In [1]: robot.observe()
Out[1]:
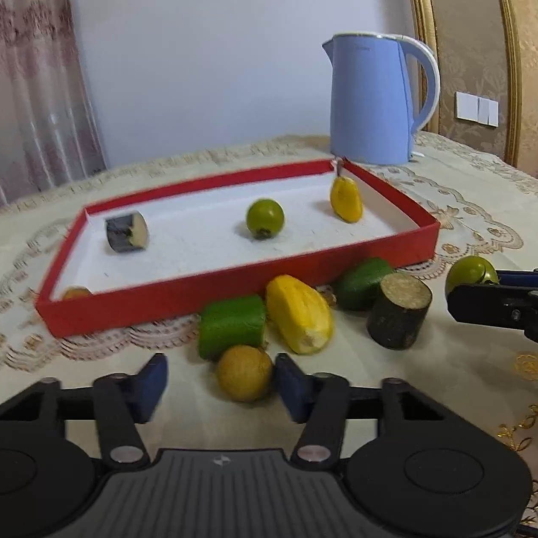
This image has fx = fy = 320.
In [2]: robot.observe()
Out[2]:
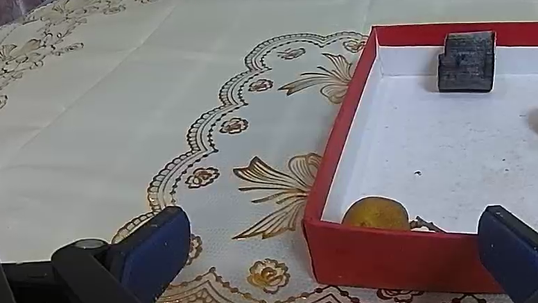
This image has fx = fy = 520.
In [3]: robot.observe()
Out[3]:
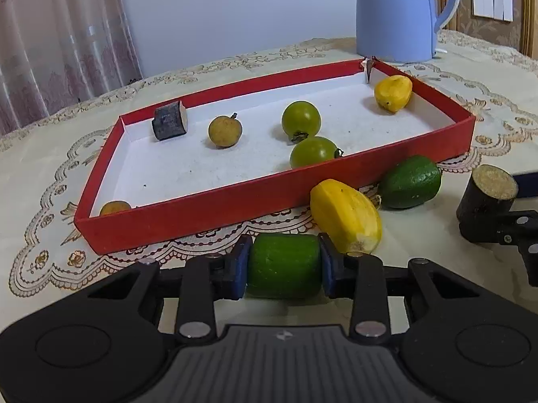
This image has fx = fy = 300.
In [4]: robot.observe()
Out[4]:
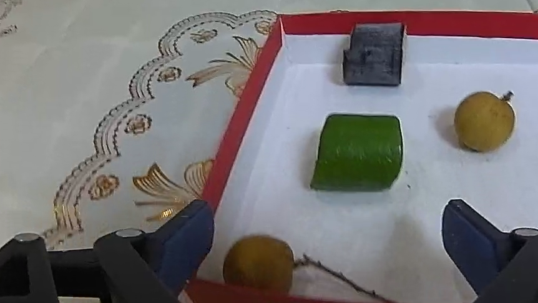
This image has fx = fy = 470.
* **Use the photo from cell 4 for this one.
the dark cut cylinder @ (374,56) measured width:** 0.033 metres.
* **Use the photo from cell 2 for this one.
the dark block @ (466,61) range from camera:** 0.296 metres.
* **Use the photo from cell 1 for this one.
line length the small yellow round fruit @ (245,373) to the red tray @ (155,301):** 0.082 metres.
